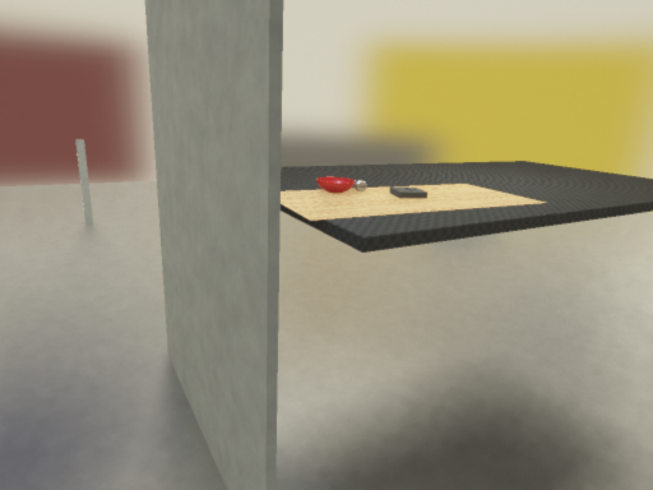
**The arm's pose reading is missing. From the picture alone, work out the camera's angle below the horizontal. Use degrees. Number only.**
17

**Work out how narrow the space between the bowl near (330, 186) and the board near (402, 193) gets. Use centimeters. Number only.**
10.1

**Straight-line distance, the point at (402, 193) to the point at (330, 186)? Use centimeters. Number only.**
18.4

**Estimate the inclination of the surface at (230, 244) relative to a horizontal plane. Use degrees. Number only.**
90

